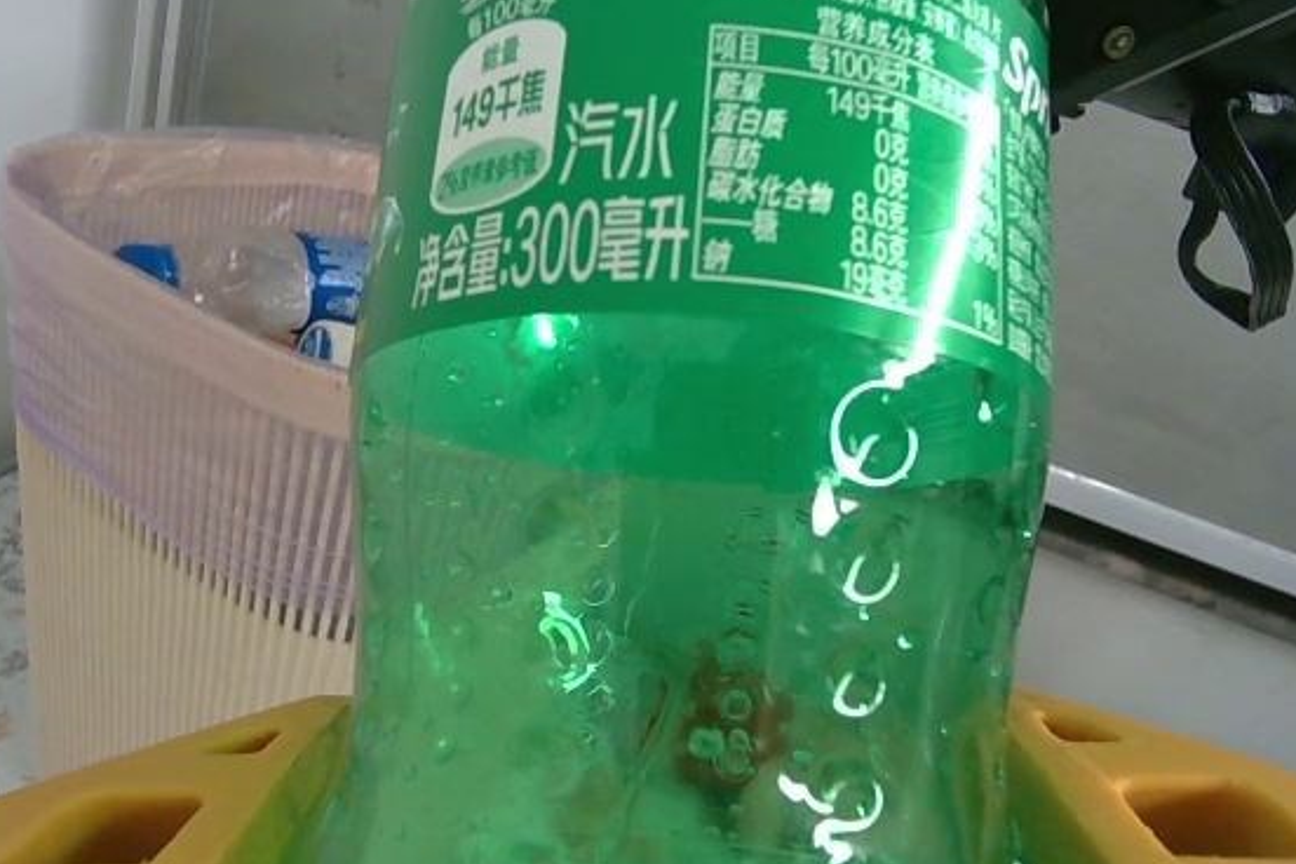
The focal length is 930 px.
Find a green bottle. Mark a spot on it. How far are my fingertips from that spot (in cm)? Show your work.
Where the fingertips would meet: pixel (654, 739), depth ≈ 9.3 cm
Green bottle: pixel (705, 336), depth ≈ 5.8 cm
Ahead = object depth − fingertip depth = 5.8 − 9.3 = -3.5 cm
Right of the fingertips ≈ 0.2 cm
Down from the fingertips ≈ -3.8 cm
Total distance = √(ahead² + right² + down²) = √((-3.5)² + 0.2² + (-3.8)²) = 5.2 cm
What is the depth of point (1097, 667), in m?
0.724
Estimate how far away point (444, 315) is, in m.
0.063
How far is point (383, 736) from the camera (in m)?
0.061
